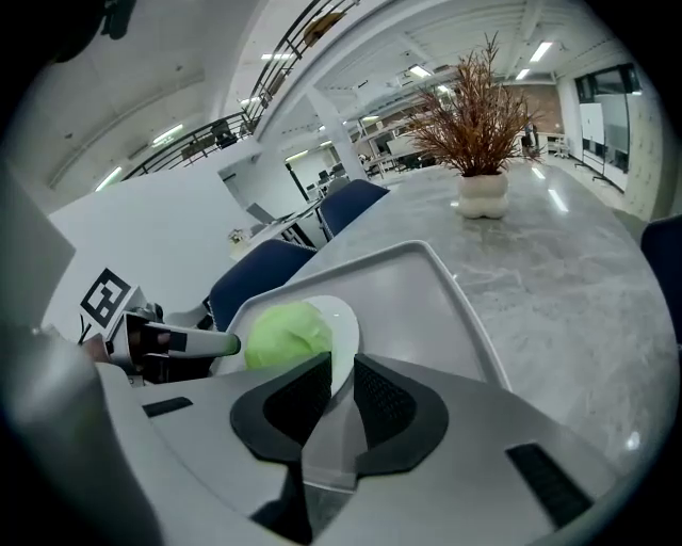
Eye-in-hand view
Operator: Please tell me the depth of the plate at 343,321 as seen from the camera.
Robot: roughly 18.0 cm
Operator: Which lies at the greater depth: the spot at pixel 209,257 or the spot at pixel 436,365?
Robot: the spot at pixel 209,257
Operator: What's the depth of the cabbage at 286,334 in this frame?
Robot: roughly 13.2 cm
